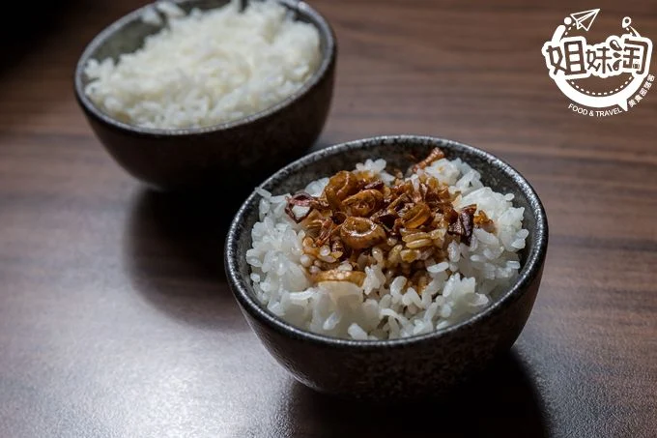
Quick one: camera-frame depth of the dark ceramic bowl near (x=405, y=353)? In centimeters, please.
I'd estimate 42.7 centimeters.
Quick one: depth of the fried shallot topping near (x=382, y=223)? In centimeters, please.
I'd estimate 47.0 centimeters.
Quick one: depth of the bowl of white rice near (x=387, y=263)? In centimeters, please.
I'd estimate 46.0 centimeters.
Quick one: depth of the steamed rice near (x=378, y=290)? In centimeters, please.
I'd estimate 45.5 centimeters.
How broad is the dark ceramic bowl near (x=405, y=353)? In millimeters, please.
Approximately 104 millimeters.
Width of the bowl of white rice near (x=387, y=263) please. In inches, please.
roughly 4.5 inches
